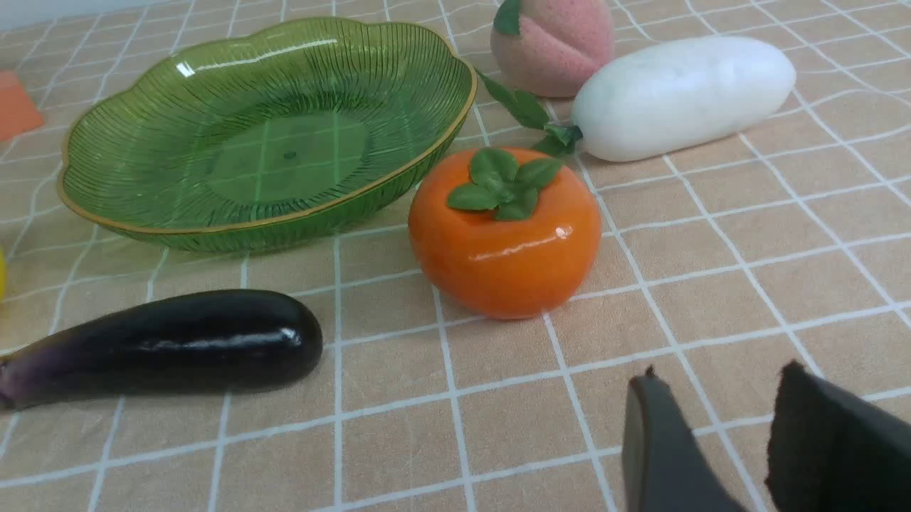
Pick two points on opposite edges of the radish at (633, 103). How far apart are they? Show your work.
Real size ≈ 15.6 cm
Edge pixels: (521, 124), (795, 75)
Size in the image = √((795 − 521)² + (124 − 75)²) = 278 px
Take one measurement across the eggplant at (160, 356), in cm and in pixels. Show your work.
Real size ≈ 3.9 cm
Edge pixels: (156, 301), (163, 394)
Size in the image = √((163 − 156)² + (394 − 301)²) = 93 px
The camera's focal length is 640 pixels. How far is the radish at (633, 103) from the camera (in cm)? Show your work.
Depth = focal length × real size / size in the image = 640 × 15.6 / 278 = 35.9 cm
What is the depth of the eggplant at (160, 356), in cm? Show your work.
Depth = focal length × real size / size in the image = 640 × 3.9 / 93 = 26.8 cm
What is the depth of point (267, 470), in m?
0.253
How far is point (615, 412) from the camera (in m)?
0.254
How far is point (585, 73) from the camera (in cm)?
40.8
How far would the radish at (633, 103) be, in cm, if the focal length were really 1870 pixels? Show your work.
Depth = focal length × real size / size in the image = 1870 × 15.6 / 278 = 104.9 cm
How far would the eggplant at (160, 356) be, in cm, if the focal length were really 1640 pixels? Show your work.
Depth = focal length × real size / size in the image = 1640 × 3.9 / 93 = 68.8 cm
